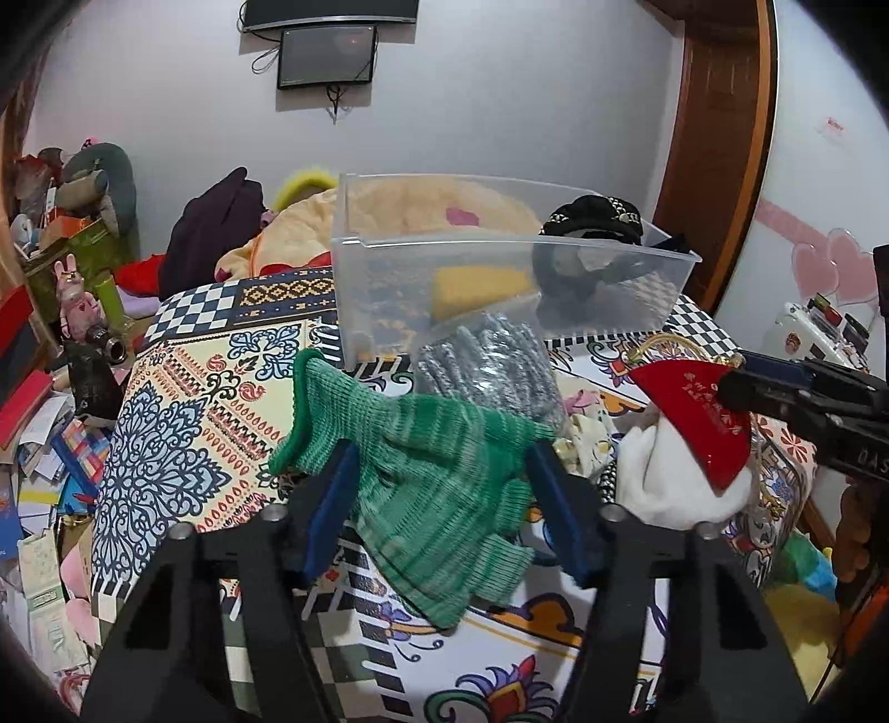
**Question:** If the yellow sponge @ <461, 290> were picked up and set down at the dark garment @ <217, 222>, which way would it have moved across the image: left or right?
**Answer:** left

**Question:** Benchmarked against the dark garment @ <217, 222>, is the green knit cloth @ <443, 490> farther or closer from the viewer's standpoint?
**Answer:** closer

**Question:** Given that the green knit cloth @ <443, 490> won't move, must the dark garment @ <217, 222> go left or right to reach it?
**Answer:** right

